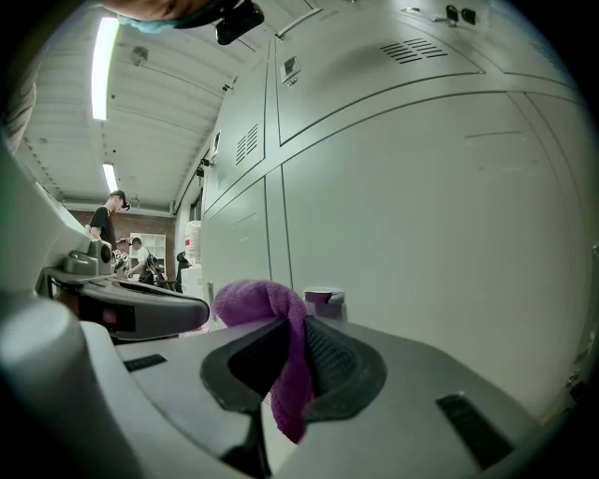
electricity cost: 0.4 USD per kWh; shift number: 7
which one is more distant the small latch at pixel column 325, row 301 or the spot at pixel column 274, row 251 The spot at pixel column 274, row 251
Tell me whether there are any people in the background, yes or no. Yes, there are.
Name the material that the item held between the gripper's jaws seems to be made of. Soft fabric, like terry cloth
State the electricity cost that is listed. The electricity cost is 0.4 USD per kWh.
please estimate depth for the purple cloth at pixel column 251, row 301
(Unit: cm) 10.5 cm
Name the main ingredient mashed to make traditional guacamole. Avocado
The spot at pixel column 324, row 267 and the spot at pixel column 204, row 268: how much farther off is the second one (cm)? 18.8 cm
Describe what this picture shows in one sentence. A gripper holds a purple cloth in front of large pale cabinet panels, with a few people in the background of a room lit by ceiling lights.
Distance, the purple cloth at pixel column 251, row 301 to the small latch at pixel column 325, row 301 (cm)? 6.1 cm
